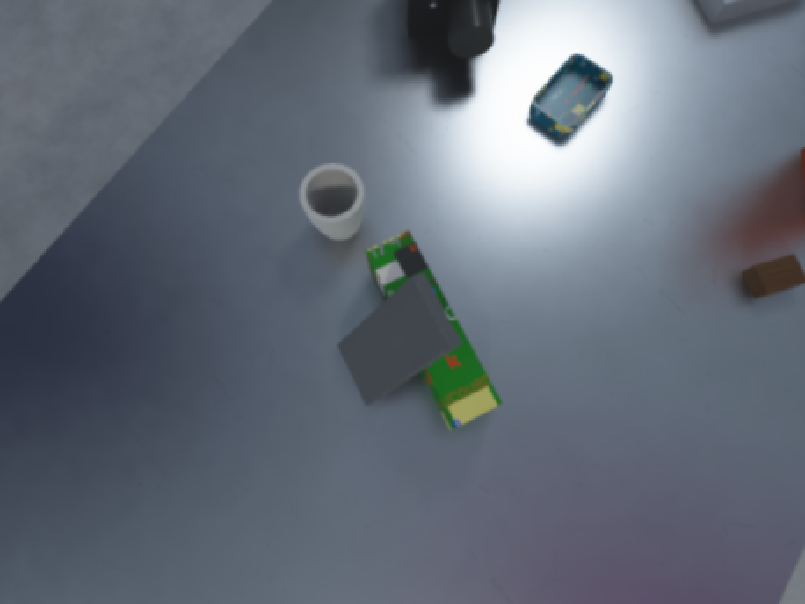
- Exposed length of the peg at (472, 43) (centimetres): 4 centimeters
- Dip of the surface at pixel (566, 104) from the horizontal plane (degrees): 0 degrees
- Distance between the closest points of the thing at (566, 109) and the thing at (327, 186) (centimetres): 17 centimeters
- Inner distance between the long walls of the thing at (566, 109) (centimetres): 4 centimeters
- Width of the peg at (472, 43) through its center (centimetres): 4 centimeters
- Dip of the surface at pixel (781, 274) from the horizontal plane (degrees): 0 degrees
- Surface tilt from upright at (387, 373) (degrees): 37 degrees
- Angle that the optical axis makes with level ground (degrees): 75 degrees
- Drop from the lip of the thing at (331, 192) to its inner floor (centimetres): 5 centimeters
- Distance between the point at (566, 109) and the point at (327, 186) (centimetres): 22 centimeters
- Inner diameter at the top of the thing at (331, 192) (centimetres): 4 centimeters
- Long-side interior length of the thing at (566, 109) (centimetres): 6 centimeters
